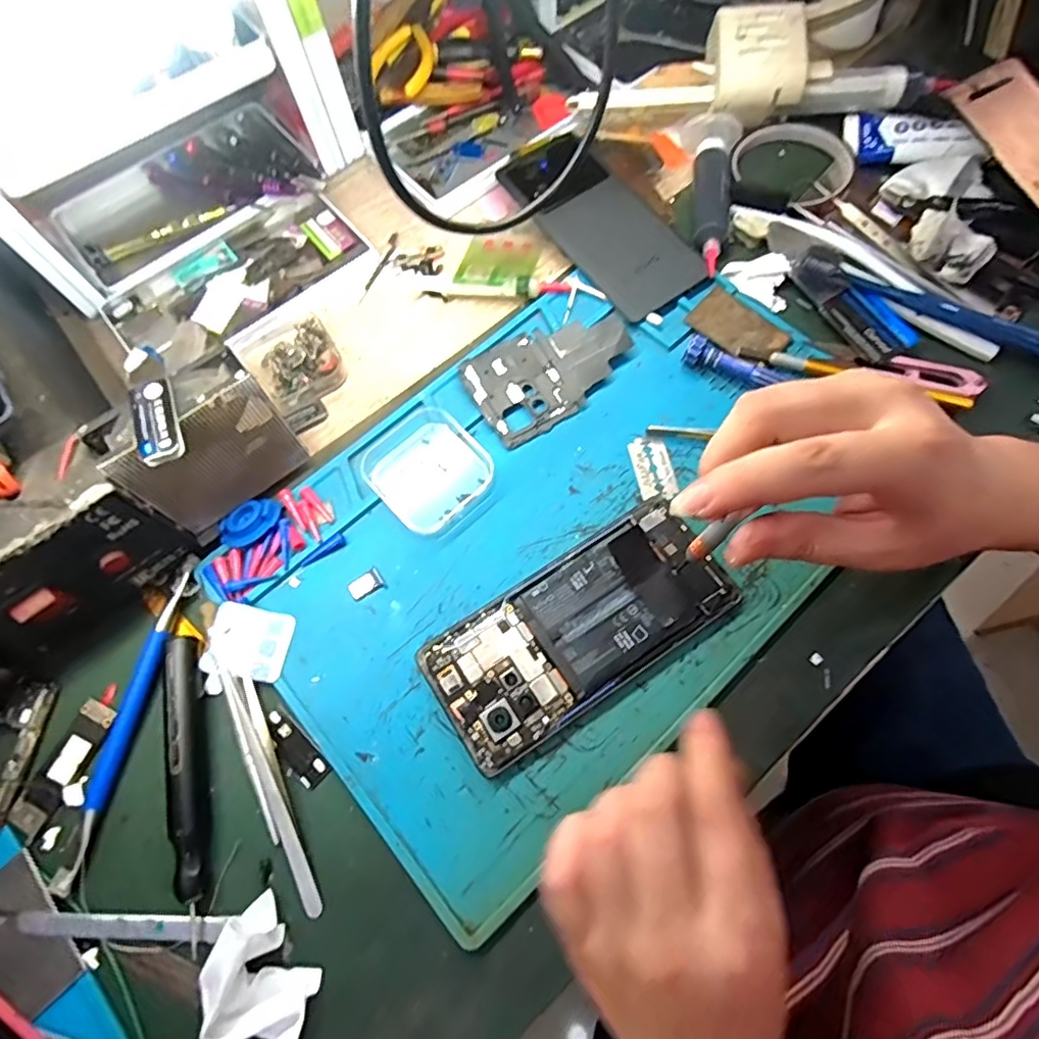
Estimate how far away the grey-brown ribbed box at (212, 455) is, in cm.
30.7
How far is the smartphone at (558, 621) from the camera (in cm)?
30.4
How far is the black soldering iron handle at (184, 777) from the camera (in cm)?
28.2
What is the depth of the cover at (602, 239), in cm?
39.9
